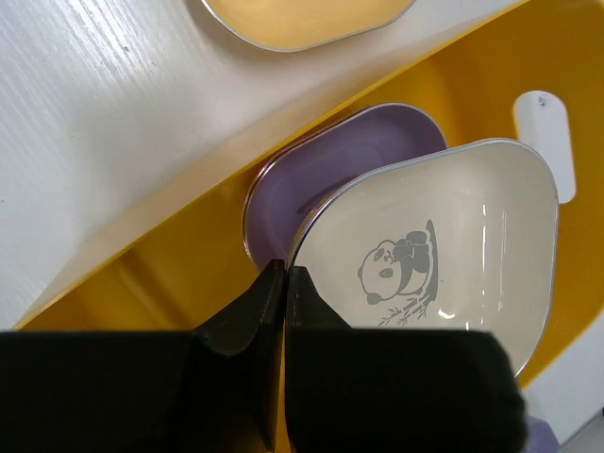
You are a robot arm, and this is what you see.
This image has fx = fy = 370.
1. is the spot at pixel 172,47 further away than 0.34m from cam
Nope
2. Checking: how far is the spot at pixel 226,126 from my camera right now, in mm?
That's 226mm.
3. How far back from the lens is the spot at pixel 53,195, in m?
It's roughly 0.202m from the lens.
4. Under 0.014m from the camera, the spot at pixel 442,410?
Nope
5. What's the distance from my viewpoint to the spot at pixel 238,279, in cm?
It's roughly 25.7cm from the lens.
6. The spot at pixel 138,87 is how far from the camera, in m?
About 0.202m.
